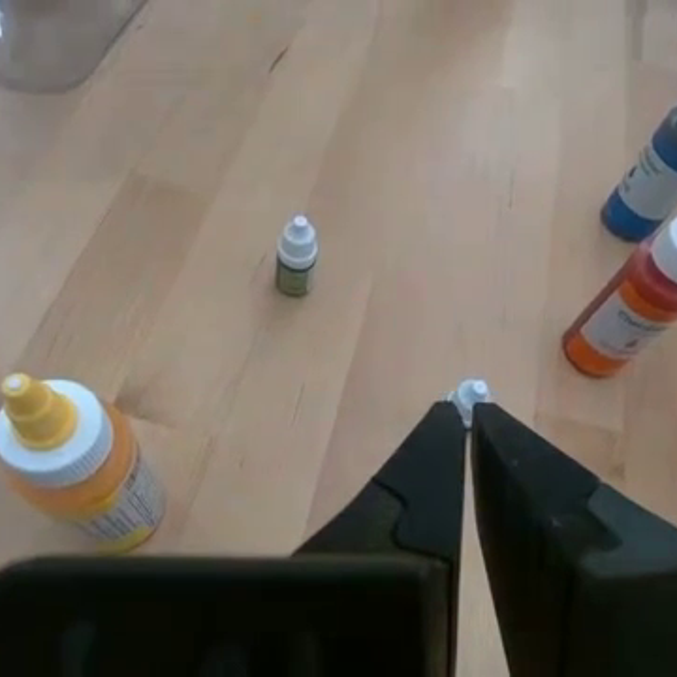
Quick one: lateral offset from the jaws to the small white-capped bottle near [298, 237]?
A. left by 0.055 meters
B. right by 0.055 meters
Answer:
A.
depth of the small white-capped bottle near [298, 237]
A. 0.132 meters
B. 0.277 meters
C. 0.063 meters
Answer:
B.
